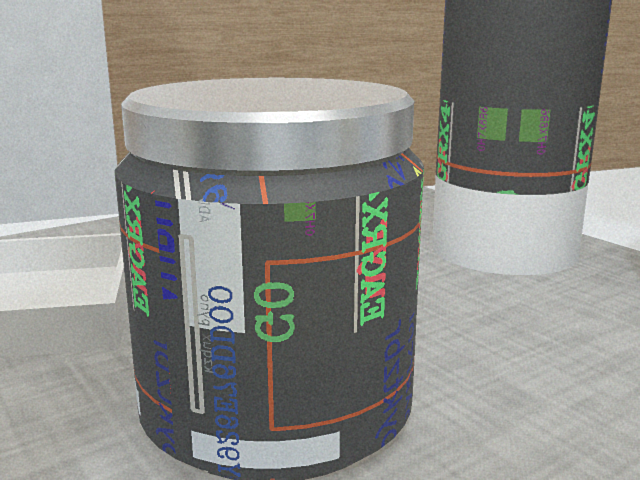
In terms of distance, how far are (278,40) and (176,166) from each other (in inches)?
99.39

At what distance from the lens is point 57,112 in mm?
1236

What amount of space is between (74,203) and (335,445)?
3.962 feet

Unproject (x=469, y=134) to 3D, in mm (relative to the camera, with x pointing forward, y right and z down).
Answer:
(326, 70, -49)

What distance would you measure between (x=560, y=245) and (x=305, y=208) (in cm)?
21.2

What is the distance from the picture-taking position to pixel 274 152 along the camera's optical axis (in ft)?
0.52

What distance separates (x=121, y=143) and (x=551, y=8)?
243.9 centimetres

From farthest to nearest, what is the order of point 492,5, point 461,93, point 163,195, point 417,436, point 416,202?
point 461,93
point 492,5
point 417,436
point 416,202
point 163,195

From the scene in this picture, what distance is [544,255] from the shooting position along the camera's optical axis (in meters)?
0.33

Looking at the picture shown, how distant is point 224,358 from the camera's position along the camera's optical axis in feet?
0.57

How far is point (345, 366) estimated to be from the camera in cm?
17.9

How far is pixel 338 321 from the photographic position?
173 millimetres

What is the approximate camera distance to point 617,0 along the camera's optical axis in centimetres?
283.0

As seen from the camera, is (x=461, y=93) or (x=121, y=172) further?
(x=461, y=93)

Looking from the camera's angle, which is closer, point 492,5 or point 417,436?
point 417,436

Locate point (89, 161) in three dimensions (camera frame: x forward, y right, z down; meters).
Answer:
(1.280, -0.424, -0.144)

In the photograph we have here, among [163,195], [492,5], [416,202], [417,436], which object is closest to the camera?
[163,195]

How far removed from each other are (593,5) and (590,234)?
14.1 cm

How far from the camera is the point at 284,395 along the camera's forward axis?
0.577ft

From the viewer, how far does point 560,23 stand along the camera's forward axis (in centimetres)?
29.9

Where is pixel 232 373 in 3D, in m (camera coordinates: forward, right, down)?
(0.174, -0.022, 0.033)

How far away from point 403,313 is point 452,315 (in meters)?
0.11

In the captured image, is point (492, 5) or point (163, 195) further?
point (492, 5)
